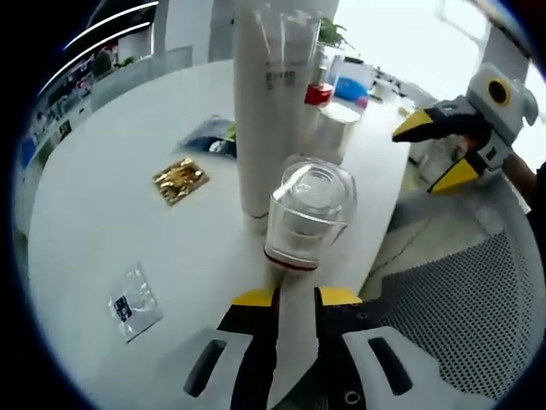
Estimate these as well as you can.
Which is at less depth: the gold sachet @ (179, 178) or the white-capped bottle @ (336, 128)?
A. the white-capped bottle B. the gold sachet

A. the white-capped bottle

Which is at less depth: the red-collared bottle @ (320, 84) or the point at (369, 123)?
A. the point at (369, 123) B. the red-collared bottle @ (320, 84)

B. the red-collared bottle @ (320, 84)

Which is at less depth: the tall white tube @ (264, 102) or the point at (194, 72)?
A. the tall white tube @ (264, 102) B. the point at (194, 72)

A. the tall white tube @ (264, 102)

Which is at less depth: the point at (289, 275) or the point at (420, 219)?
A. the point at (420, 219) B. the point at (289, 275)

B. the point at (289, 275)

